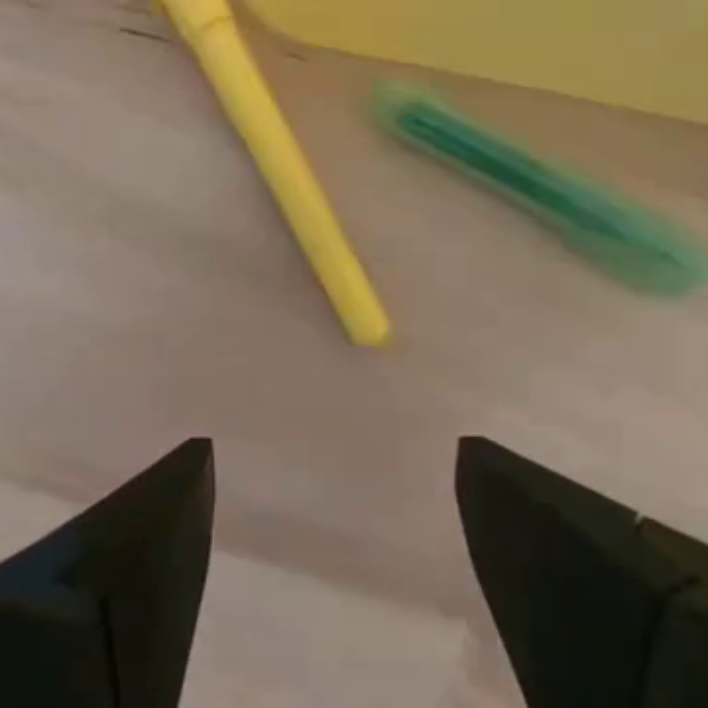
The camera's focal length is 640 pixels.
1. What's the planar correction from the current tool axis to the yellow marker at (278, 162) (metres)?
Move the gripper 0.011 metres left and 0.048 metres up.
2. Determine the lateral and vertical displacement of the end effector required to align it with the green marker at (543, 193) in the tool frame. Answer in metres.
The in-plane displacement from the gripper axis to the green marker at (543, 193) amounts to 0.051 metres right and 0.041 metres up.
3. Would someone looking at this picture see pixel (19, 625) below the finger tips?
Yes.
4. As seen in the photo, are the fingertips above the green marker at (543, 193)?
No.
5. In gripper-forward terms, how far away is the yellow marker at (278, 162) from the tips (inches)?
Close to 2.0 inches.
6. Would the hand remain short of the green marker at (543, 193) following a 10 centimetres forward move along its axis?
no
